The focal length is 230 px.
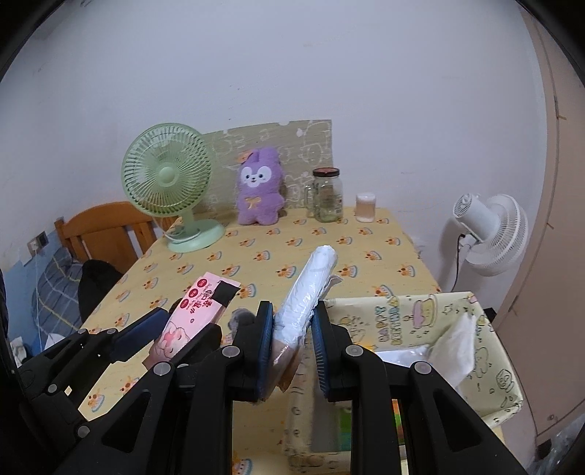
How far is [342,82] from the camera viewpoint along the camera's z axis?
1.648ft

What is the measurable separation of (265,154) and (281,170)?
6.9cm

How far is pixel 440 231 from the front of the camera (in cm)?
71.6

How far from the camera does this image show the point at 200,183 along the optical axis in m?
0.47

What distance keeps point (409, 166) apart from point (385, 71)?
1.045 feet

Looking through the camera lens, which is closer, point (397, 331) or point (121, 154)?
point (397, 331)

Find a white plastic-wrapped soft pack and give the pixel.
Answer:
(311, 296)

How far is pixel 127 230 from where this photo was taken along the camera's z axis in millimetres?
782

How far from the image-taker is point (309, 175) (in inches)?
26.13

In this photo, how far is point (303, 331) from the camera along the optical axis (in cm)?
10.2

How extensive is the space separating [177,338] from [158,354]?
0.068ft

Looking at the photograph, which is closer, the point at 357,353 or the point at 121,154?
the point at 357,353

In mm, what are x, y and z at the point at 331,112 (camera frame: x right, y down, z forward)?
(118, -405, 557)

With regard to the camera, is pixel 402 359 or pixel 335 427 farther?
pixel 402 359

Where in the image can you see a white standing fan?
[489,233]

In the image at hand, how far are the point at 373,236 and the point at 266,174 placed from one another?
32.5 cm

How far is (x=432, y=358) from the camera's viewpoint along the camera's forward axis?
7.45 inches

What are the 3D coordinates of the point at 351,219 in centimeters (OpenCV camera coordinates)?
(17.0, -9.1, 61.4)

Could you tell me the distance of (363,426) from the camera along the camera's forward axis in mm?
44

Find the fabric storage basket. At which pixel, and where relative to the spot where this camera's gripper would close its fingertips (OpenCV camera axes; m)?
(412, 321), offset (0.132, 0.039, 0.083)
